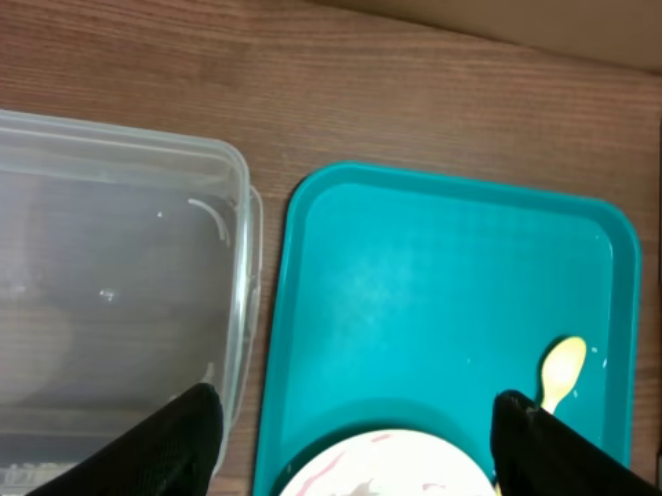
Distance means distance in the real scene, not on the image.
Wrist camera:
distance from point (86, 263) to point (170, 62) is roughly 0.16 meters
Point (86, 263) is at a depth of 0.33 meters.
Going straight from point (105, 442) to point (313, 121) covers 0.28 meters.
Point (313, 121) sits 0.36 meters from the camera.
The camera is separated from point (170, 62) by 0.35 meters.
The estimated depth of point (105, 442) from the camera is 0.32 meters.
In this image, the depth of point (97, 39) is roughly 0.34 meters.
